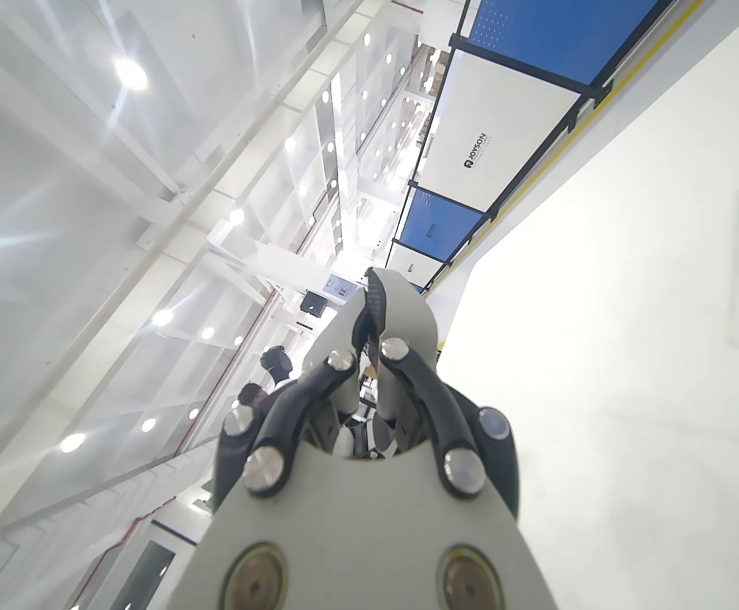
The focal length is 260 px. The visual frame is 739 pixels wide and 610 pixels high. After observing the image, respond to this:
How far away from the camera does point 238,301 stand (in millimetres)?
4443

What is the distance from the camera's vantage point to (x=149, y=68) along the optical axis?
229.4 cm

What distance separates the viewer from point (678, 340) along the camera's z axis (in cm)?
17.2

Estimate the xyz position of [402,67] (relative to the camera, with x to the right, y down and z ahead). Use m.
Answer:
(0.281, -4.612, 5.450)

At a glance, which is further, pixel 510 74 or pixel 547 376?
pixel 510 74

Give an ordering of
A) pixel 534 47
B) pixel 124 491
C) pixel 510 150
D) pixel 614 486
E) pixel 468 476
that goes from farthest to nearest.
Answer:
pixel 124 491 → pixel 510 150 → pixel 534 47 → pixel 614 486 → pixel 468 476

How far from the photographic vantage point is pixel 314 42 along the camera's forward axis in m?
3.849

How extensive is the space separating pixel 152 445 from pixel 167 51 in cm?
511.9

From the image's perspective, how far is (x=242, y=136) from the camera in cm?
326.2

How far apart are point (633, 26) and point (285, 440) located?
7.697 ft

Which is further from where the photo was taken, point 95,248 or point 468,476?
point 95,248

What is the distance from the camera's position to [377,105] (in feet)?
17.839

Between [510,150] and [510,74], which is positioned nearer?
[510,74]

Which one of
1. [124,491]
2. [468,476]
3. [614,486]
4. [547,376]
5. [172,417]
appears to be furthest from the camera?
[172,417]

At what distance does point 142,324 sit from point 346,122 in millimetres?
4243

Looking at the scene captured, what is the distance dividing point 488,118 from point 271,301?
4.493m

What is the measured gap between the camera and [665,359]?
0.572 feet

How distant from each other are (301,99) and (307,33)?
1072 mm

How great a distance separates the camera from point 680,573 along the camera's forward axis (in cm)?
12.4

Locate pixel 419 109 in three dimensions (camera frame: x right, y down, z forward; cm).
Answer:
(66.1, -388.2, 565.9)

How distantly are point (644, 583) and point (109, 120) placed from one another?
360.5 cm

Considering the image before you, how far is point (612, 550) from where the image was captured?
157 mm

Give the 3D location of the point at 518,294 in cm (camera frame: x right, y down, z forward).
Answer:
(20.6, 1.5, 41.0)
